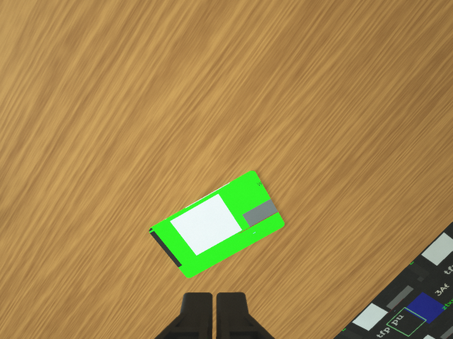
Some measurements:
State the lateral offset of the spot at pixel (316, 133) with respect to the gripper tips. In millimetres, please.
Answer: Right: 69 millimetres
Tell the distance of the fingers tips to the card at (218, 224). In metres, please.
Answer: 0.129 metres
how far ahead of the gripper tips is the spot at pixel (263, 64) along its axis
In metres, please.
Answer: 0.103 metres
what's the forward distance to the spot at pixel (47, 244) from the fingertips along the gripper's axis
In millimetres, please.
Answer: 118 millimetres
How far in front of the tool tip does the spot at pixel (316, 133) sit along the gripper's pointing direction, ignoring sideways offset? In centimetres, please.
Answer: 11.9 centimetres
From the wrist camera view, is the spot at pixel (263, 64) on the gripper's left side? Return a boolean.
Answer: False
